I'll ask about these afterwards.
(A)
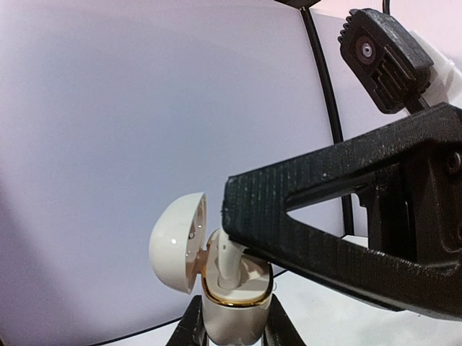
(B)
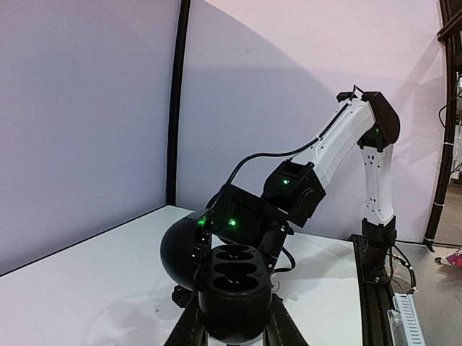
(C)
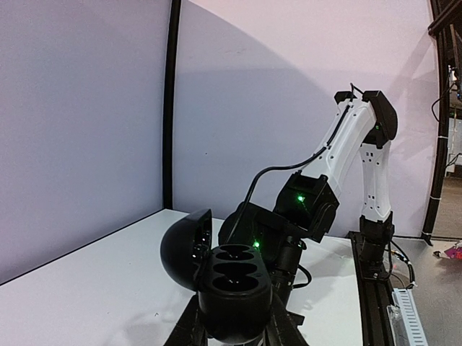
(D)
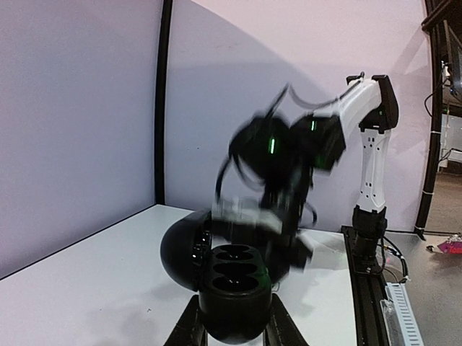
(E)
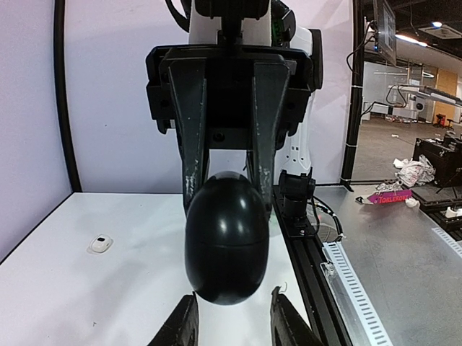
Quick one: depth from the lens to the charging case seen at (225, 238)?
About 6.4 cm.
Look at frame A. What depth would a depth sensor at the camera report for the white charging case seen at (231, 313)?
About 6.3 cm.
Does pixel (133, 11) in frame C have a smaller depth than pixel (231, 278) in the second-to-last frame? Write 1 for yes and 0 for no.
0
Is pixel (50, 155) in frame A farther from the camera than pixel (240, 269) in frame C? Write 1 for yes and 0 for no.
1
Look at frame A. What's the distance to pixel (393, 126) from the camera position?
About 6.5 cm.
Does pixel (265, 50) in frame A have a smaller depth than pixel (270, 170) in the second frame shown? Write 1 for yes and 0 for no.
1
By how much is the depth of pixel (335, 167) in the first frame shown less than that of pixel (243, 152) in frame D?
21.1 cm.
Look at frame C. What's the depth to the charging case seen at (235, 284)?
About 7.4 cm.
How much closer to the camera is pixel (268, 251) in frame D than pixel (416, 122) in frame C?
37.9 cm.
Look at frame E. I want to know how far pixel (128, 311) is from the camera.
About 36.6 cm.
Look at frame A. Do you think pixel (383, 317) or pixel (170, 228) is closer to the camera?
Pixel (170, 228).
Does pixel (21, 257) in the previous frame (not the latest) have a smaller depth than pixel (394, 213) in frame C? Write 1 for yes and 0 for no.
1
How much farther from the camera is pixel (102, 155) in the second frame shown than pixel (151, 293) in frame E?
27.3 cm.
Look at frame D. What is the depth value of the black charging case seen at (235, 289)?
About 7.2 cm.
